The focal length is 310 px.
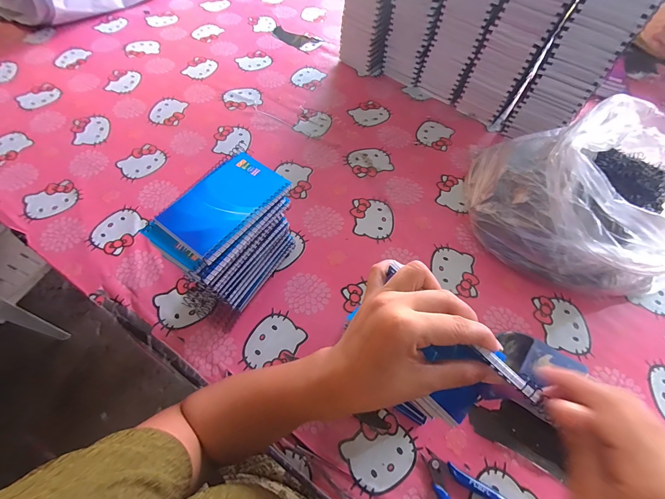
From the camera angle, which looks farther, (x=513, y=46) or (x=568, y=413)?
(x=513, y=46)

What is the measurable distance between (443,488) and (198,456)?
26.8cm

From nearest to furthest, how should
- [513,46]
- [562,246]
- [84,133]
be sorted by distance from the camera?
[562,246], [513,46], [84,133]

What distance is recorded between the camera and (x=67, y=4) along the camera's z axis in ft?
2.376

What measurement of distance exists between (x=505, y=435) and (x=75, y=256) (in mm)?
654

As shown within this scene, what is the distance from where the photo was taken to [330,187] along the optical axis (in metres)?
0.549

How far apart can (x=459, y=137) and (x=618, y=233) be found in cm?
33.2

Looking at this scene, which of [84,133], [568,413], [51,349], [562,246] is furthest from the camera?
[51,349]

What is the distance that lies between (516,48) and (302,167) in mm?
422

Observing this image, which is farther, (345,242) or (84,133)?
(84,133)

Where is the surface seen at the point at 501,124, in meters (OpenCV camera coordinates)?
(0.343, -0.255, 0.620)

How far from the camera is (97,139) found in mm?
596

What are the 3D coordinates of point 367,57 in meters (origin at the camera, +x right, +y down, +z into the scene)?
(0.080, -0.433, 0.687)

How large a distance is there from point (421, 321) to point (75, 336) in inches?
67.96

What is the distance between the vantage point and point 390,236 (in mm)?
506

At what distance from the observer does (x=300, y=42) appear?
0.778m

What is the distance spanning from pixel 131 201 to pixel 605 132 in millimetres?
678

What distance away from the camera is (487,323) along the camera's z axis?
0.438 meters

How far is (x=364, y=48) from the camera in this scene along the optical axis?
68.5 centimetres

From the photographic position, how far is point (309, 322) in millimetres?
429

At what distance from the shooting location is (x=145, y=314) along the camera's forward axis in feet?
1.401

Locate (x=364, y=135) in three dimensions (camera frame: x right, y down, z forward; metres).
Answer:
(0.065, -0.232, 0.617)

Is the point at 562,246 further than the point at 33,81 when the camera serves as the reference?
No
